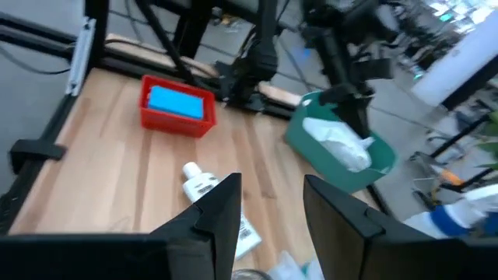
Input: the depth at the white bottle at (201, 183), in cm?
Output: Approx. 42.9 cm
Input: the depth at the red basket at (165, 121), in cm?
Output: Approx. 49.3 cm
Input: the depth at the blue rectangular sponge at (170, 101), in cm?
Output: Approx. 49.8 cm
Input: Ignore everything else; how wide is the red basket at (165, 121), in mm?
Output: Approx. 151 mm
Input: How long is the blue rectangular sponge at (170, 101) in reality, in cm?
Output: Approx. 10.6 cm
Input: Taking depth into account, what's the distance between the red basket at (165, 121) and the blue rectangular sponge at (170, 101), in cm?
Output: Approx. 4.1 cm
